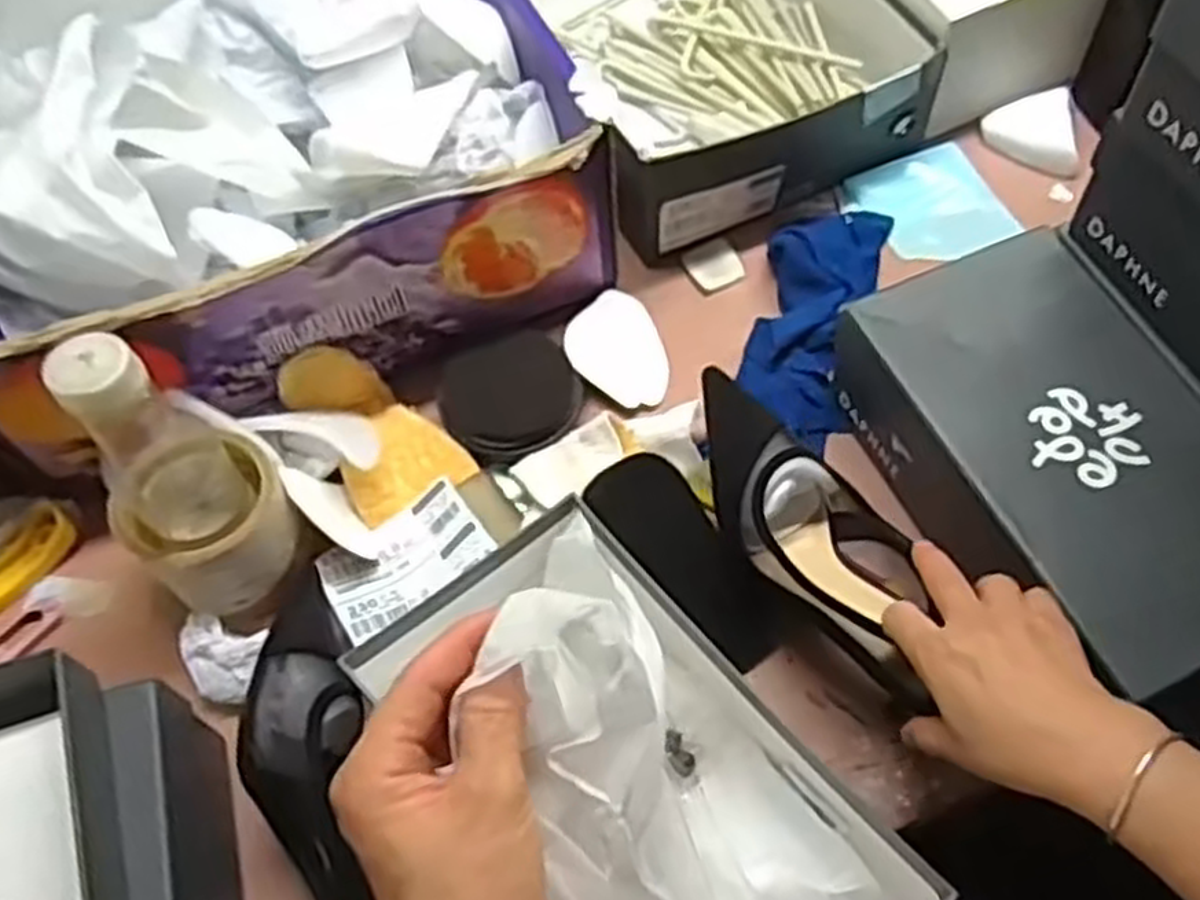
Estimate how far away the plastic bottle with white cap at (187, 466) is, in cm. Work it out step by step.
Endpoints: (47, 352), (281, 586)
Physical size ≈ 18.0 cm
Apparent size = √((281 − 47)² + (586 − 352)²) = 331 px
Focal length ≈ 1020 px
Distance from the camera = focal length × physical size ÷ apparent size = 1020 × 18.0 ÷ 331 = 55.5 cm
